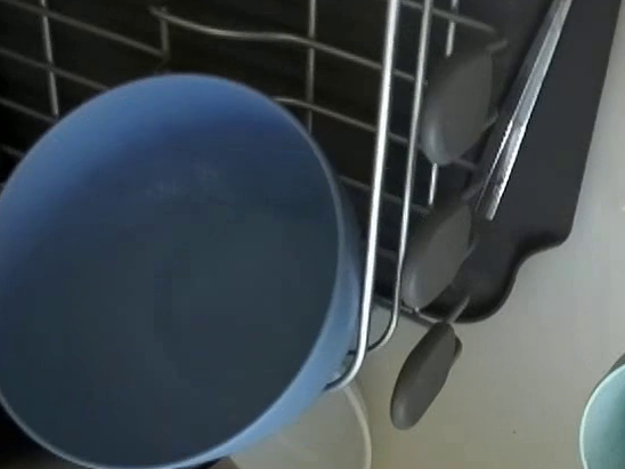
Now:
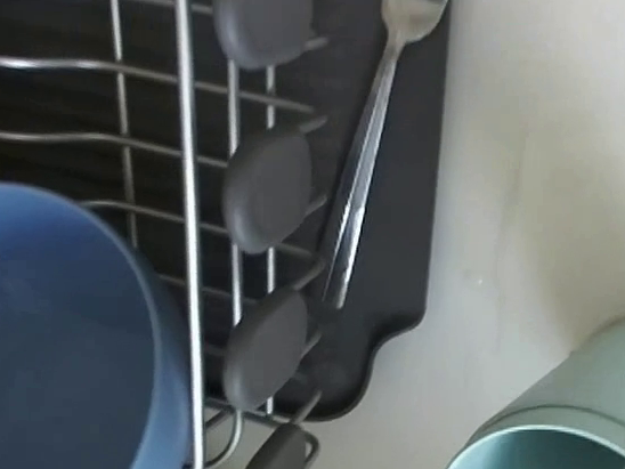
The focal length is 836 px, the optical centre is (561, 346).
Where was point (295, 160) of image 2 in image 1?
[481, 79]
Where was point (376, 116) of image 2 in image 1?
[550, 40]
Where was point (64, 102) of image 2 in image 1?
[259, 1]
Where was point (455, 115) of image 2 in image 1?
[623, 43]
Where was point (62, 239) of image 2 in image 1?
[254, 133]
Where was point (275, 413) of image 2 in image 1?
[423, 312]
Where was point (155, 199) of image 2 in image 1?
[331, 100]
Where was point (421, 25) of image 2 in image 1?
out of view
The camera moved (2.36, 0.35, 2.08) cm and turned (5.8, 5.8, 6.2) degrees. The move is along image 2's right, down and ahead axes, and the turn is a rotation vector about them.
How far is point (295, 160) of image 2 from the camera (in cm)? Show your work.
Same point in image 1: (481, 79)
Lens distortion: small
Without the rotation = (481, 79) rotated by (-5.8, -5.8, -6.2) degrees = (374, 181)
Parallax in x = 374 - 295 = 79 px
Pixels from centre = 374 - 561 = -187 px
Depth = (focal length * move right - pixels from centre * move ahead) / parallax = (836 * 2.36 - (-187) * 2.08) / 79 = (1972.96 - (-388.96)) / 79 = 2361.92 / 79 = 29.9 cm
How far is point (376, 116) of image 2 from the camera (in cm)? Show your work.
Same point in image 1: (550, 40)
Lens distortion: small
Without the rotation = (550, 40) rotated by (-5.8, -5.8, -6.2) degrees = (439, 138)
Parallax in x = 439 - 376 = 63 px
Pixels from centre = 439 - 561 = -122 px
Depth = (focal length * move right - pixels from centre * move ahead) / parallax = (836 * 2.36 - (-122) * 2.08) / 63 = (1972.96 - (-253.76)) / 63 = 2226.72 / 63 = 35.3 cm
